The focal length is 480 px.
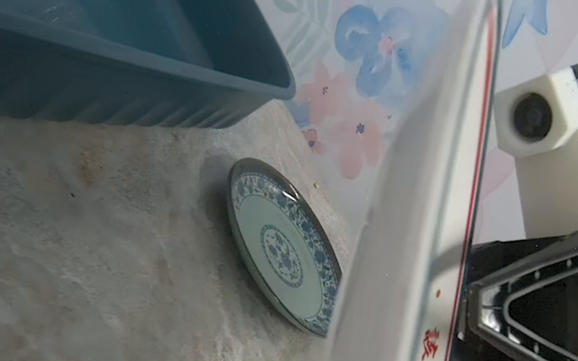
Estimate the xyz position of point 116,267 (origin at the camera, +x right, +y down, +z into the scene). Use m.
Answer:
(-0.085, 0.042, 0.244)

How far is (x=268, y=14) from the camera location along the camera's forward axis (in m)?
0.673

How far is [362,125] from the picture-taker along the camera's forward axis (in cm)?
64.4

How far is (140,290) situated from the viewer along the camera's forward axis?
247mm

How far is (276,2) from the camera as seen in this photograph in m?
0.668

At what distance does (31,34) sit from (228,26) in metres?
0.273

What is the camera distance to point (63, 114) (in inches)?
9.95

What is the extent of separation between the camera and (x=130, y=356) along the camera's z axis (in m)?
0.219

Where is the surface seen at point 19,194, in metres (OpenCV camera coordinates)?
(-0.117, 0.007, 0.222)

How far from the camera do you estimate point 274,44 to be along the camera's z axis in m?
0.424

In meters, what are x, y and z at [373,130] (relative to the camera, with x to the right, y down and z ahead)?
(0.112, -0.056, 0.640)

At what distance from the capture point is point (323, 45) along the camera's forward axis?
653 millimetres

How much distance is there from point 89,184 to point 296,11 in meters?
0.462

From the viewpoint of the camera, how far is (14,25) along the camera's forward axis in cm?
17.3
